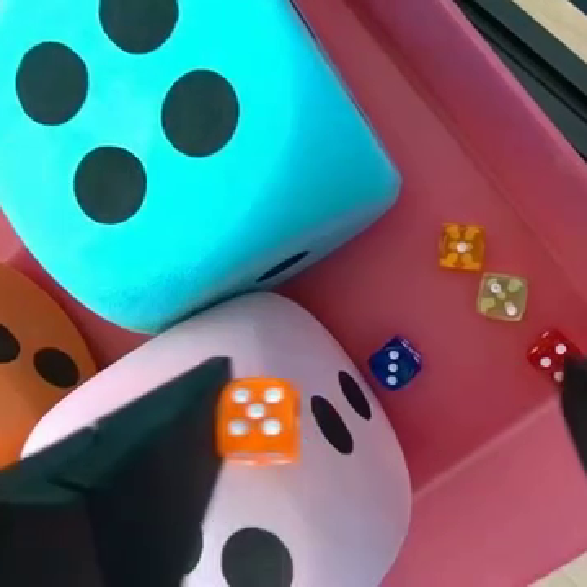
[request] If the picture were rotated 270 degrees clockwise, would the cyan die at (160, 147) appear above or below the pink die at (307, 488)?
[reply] below
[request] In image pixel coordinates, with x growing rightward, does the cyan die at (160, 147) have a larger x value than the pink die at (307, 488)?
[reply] no
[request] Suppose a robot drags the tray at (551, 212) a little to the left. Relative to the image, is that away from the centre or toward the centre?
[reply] toward the centre
